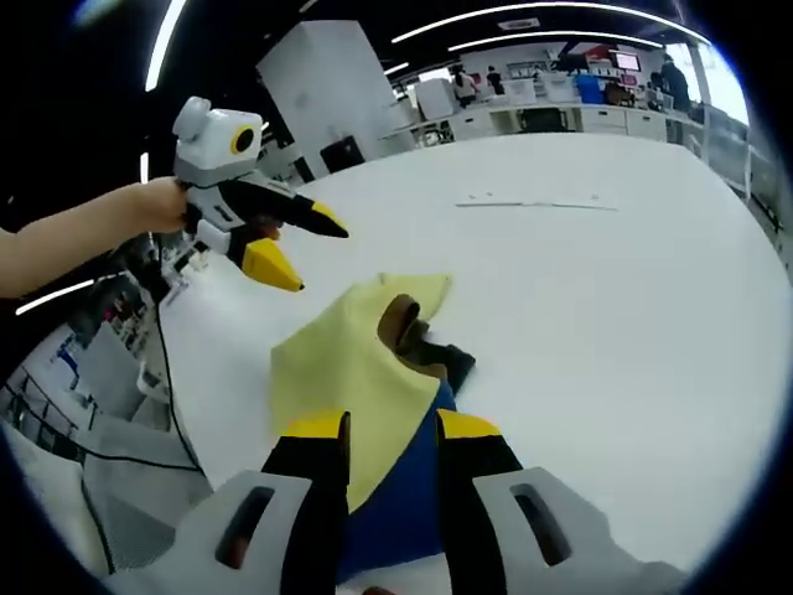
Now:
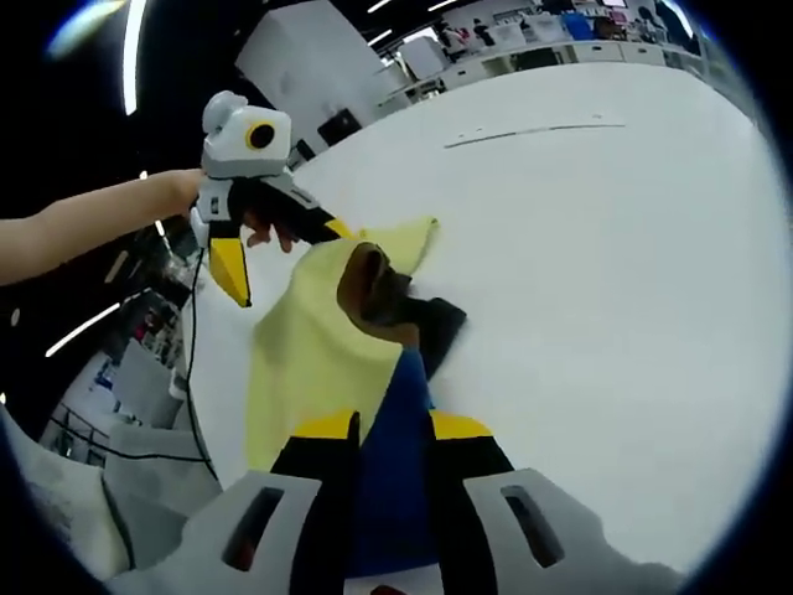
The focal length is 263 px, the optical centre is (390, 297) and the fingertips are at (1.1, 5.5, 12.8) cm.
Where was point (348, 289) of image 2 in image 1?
[387, 329]
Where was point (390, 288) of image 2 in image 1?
[416, 333]
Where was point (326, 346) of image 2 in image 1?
[374, 378]
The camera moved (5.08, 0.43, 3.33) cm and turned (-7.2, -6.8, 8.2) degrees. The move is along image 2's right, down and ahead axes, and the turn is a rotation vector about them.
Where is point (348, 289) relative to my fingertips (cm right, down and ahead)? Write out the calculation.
Same point in image 1: (387, 329)
Lens distortion: small
Without the rotation = (387, 329) rotated by (7.2, 6.8, -8.2) degrees = (420, 294)
Parallax in x = 420 - 348 = 72 px
Pixels from centre = 420 - 390 = 30 px
Depth = (focal length * move right - pixels from centre * move ahead) / parallax = (263 * 5.08 - 30 * 3.33) / 72 = (1336.04 - 99.9) / 72 = 1236.14 / 72 = 17.2 cm
Right of the camera = (x - centre x) * depth / focal length = (348 - 390) * 17.2 / 263 = -2.7 cm
Down from the camera = (y - centre y) * depth / focal length = (289 - 297) * 17.2 / 263 = -0.5 cm
Offset = (right, down, depth) - fingertips = (-2.7, -0.5, 17.2) - (1.1, 5.5, 12.8) = (-3.8, -6.0, 4.4) cm
Would the fingertips close on that exact spot? no
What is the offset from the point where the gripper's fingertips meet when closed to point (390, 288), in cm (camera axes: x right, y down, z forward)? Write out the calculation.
Same point in image 1: (416, 333)
Lens distortion: small
Without the rotation = (416, 333) rotated by (7.2, 6.8, -8.2) degrees = (450, 294)
Parallax in x = 450 - 390 = 60 px
Pixels from centre = 450 - 390 = 60 px
Depth = (focal length * move right - pixels from centre * move ahead) / parallax = (263 * 5.08 - 60 * 3.33) / 60 = (1336.04 - 199.8) / 60 = 1136.24 / 60 = 18.9 cm
Right of the camera = (x - centre x) * depth / focal length = (390 - 390) * 18.9 / 263 = 0.0 cm
Down from the camera = (y - centre y) * depth / focal length = (288 - 297) * 18.9 / 263 = -0.6 cm
Offset = (right, down, depth) - fingertips = (0.0, -0.6, 18.9) - (1.1, 5.5, 12.8) = (-1.1, -6.1, 6.1) cm
Would the fingertips close on that exact spot? no
